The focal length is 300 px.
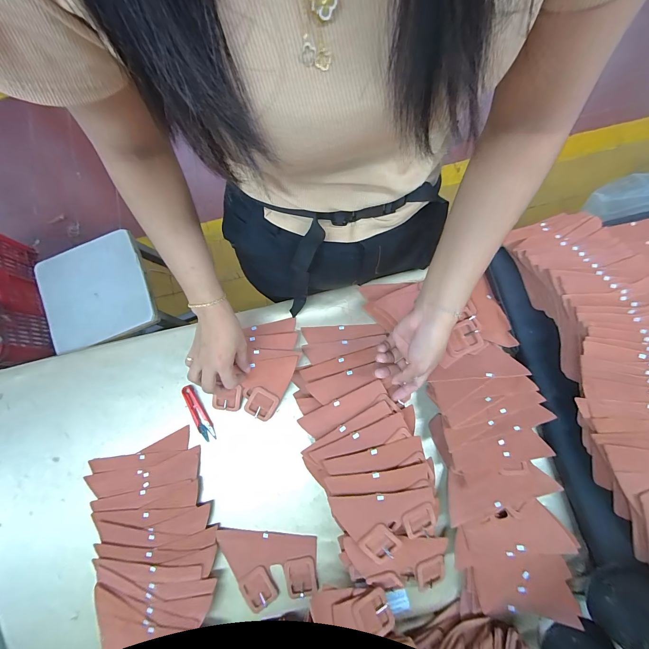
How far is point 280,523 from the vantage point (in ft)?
1.56

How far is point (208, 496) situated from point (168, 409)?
0.514 ft

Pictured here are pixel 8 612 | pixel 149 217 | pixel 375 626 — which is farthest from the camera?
pixel 8 612

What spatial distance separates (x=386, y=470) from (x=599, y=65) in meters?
0.46

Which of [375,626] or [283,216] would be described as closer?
[283,216]

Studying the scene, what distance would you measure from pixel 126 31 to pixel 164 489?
1.790ft

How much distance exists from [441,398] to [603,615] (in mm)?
334

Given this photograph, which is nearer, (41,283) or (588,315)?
(588,315)

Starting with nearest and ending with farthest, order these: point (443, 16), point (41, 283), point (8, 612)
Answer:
1. point (443, 16)
2. point (8, 612)
3. point (41, 283)

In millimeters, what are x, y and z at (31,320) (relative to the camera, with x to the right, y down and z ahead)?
(-833, -11, 847)

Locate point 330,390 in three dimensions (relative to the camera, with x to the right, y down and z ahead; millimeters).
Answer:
(10, 104, 468)

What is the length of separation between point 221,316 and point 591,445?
0.56 meters

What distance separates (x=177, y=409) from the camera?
20.19 inches

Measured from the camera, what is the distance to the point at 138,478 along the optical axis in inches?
19.04

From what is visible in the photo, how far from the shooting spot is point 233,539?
1.530ft

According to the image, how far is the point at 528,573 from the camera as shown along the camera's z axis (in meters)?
0.43

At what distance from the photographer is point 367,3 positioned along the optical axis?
5.94 inches

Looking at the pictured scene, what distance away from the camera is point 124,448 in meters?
0.50

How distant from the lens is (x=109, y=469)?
48.9 centimetres

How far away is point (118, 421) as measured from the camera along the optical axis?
516 mm

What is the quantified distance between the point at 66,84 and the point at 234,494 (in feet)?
1.73

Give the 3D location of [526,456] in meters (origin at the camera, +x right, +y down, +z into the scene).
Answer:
(0.312, 0.204, 0.460)
